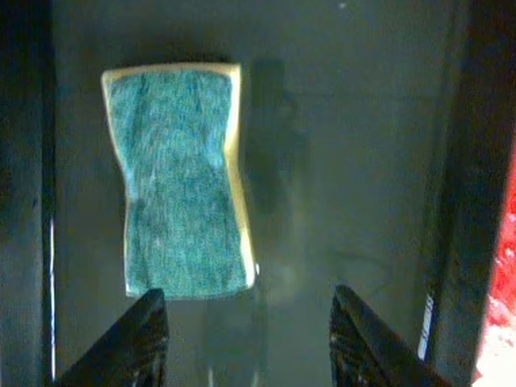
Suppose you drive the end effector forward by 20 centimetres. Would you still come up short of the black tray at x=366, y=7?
nope
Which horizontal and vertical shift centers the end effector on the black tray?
right by 4.9 centimetres, then up by 4.7 centimetres
